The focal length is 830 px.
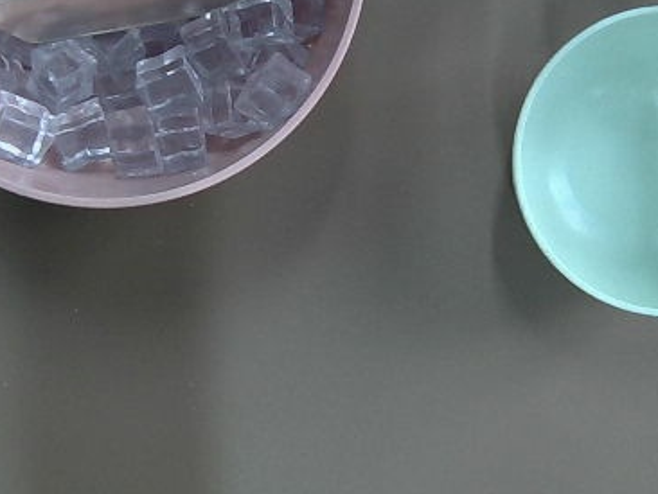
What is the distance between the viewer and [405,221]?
40.8 cm

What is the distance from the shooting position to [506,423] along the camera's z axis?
16.08 inches

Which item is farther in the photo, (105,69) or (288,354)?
(288,354)

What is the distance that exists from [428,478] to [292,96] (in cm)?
19.8

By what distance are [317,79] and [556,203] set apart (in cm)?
14.2

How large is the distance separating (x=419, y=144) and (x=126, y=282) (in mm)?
158

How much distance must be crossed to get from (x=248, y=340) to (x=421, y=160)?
0.122m

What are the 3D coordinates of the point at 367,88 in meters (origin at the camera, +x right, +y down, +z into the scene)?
(0.019, -0.078, 0.407)

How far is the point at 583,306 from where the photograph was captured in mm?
410

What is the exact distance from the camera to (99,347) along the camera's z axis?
40.4 cm

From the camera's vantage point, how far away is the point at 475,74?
40.9 centimetres

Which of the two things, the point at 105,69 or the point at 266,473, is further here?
the point at 266,473

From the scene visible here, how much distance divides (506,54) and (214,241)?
17.1 centimetres

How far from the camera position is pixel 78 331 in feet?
1.324

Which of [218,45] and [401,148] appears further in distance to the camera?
[401,148]

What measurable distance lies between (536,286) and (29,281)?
24.7 centimetres

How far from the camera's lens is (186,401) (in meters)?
0.405

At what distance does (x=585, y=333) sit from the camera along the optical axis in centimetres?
41.0

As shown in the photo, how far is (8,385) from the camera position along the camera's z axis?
0.403 m

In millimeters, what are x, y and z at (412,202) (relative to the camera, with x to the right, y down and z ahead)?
(41, -22, 408)

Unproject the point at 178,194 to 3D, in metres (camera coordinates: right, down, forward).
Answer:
(-0.057, -0.020, 0.313)
